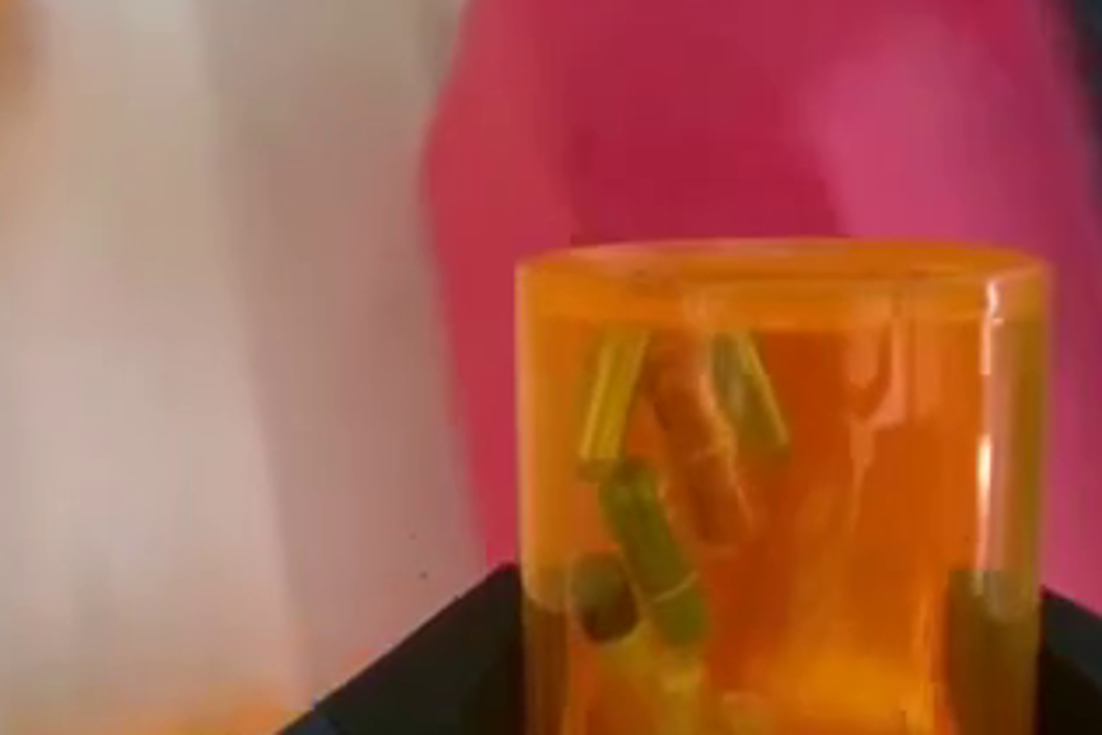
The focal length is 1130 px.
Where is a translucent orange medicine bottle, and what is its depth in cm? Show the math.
Pixel: (785, 586)
Edge pixels: (527, 653), (1035, 661)
Size in pixels = √((1035 − 527)² + (661 − 653)²) = 508 px
Real size ≈ 4.0 cm
Depth = focal length × real size / size in pixels = 1130 × 4.0 / 508 = 8.9 cm
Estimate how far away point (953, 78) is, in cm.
25.4
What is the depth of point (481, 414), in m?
0.213
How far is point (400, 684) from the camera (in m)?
0.080
